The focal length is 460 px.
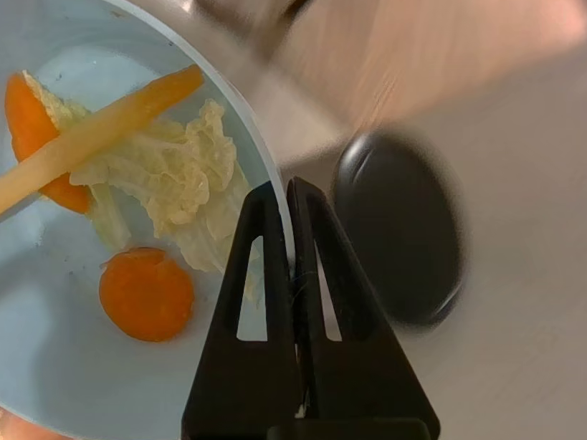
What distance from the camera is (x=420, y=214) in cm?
53.1

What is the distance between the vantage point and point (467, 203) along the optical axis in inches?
24.94

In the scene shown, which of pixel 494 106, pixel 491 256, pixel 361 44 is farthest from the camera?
pixel 361 44

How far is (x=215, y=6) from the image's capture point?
0.83m

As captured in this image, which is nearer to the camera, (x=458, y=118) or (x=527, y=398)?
(x=527, y=398)

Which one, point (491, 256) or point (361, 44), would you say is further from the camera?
point (361, 44)

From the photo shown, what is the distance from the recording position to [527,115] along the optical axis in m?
0.65

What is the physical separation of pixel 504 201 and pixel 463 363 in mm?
210

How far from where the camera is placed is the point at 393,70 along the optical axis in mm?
1227

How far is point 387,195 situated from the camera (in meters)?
0.50

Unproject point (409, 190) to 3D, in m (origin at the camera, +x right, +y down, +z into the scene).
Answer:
(0.127, -0.032, 0.527)

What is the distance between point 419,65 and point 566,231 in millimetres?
926

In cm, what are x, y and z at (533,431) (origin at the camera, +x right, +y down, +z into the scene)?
(21.1, 18.8, 43.0)

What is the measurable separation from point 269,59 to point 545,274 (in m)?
0.62

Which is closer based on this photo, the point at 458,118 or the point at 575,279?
the point at 575,279

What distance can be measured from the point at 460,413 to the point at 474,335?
0.08 m

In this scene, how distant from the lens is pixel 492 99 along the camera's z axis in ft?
2.34

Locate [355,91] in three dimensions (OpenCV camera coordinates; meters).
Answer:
(0.139, -0.298, 1.082)

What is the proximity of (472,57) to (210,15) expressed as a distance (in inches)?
42.23

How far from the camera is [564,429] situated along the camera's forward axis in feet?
1.36

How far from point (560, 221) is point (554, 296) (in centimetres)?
9.1

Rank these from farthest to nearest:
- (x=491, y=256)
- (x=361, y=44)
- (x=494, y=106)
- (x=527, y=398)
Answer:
(x=361, y=44)
(x=494, y=106)
(x=491, y=256)
(x=527, y=398)

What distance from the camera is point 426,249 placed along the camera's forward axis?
0.53 meters
